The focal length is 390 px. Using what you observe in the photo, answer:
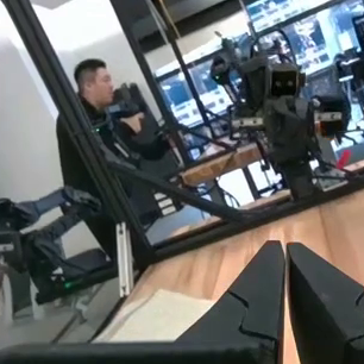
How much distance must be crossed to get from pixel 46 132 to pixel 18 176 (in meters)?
0.587

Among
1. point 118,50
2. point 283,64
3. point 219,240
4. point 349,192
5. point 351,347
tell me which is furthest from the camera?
point 118,50

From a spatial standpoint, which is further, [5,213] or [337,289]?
[5,213]

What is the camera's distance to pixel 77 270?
942mm

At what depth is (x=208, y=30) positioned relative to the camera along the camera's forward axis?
4.917 meters

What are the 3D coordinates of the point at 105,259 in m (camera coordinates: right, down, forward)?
(-0.171, 0.181, 0.940)

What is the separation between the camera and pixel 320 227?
0.614 metres

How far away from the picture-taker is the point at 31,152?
4464mm

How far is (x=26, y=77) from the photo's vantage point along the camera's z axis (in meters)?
4.339

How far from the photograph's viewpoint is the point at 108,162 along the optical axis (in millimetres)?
798

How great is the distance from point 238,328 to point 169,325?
0.475 metres

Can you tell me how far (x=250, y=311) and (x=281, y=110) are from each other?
517 mm

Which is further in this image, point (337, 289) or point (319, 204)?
point (319, 204)

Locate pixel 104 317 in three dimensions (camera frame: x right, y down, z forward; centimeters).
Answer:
(-13.3, 23.8, 71.2)

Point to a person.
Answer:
(98, 98)

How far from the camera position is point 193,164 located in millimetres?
1981

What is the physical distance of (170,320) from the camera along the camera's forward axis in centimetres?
51.5

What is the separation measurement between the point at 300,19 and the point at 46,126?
305.9 cm
